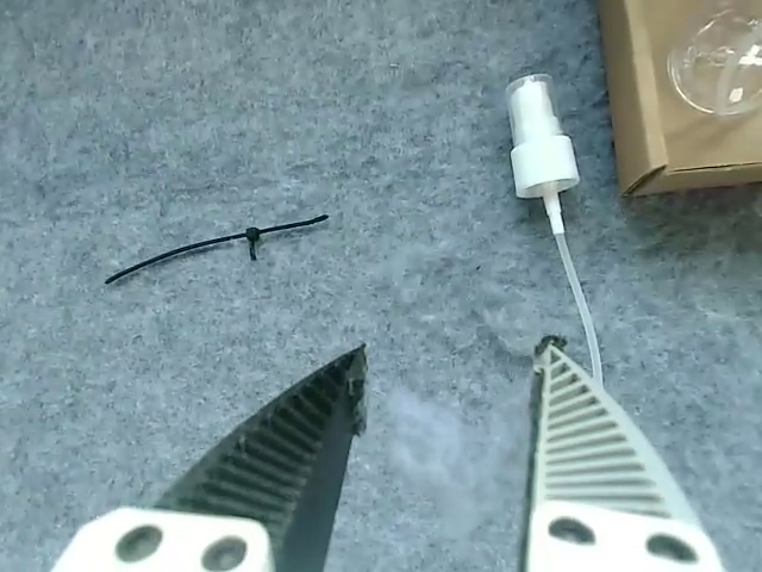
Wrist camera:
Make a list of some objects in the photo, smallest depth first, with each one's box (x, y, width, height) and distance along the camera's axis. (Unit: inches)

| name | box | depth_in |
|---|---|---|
| brown cardboard box | [599, 0, 163, 195] | 6.3 |
| white spray pump | [506, 74, 96, 310] | 7.4 |
| clear plastic bottle | [668, 0, 94, 117] | 7.6 |
| black cable tie | [105, 214, 224, 71] | 9.0 |

